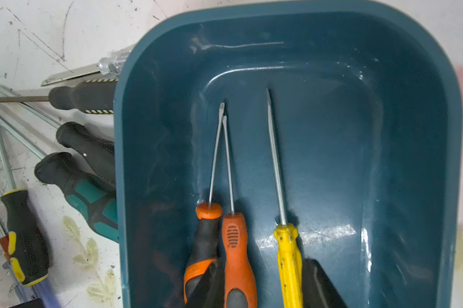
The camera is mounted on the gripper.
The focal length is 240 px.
Operator: How far ahead, along the approach direction, is the teal-handled screwdriver at [89, 197] from the gripper fingers? Tell me briefly.
Robot: 0.088 metres more.
Operator: Side of the teal-handled screwdriver at [89, 197] with respect to the end effector: left or right? Tell me briefly.
Robot: My answer: left.
